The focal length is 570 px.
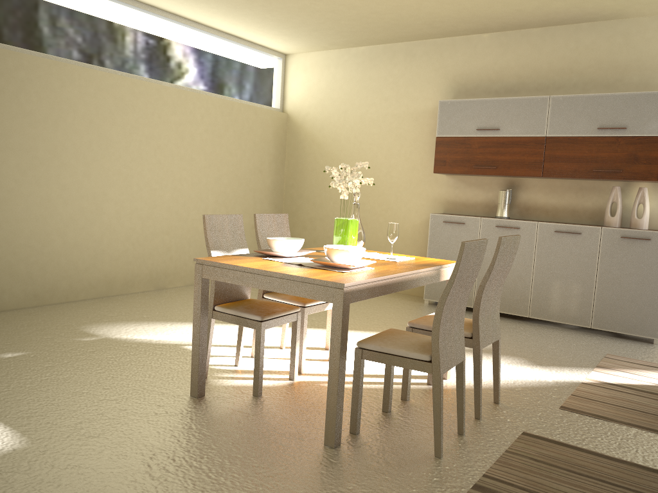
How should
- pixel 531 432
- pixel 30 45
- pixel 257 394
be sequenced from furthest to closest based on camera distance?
pixel 30 45
pixel 257 394
pixel 531 432

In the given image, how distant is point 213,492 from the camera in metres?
2.25

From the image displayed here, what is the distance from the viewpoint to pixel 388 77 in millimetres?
6876

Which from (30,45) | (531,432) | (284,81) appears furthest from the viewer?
(284,81)

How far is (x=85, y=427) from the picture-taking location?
2757 millimetres

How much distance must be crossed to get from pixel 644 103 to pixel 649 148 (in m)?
0.40

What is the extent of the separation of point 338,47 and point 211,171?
2265 mm

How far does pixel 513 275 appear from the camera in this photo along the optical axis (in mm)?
5798

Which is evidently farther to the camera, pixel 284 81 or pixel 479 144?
pixel 284 81

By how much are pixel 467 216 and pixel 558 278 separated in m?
1.11

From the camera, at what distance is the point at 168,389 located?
3320 mm

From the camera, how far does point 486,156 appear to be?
5898 millimetres

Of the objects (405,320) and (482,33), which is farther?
(482,33)

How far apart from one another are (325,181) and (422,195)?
4.61 feet

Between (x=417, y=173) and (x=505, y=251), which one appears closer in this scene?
(x=505, y=251)

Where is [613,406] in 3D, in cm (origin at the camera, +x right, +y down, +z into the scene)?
(174, 97, 348)

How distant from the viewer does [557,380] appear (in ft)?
12.9

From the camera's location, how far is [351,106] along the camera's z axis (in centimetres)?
719

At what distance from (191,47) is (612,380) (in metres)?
5.35

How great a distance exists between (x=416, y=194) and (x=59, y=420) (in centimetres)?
481

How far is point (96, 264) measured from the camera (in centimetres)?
560

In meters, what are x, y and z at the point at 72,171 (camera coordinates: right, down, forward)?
(-2.38, -0.70, 5.30)

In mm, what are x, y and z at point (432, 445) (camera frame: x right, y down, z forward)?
(506, 973, 2779)
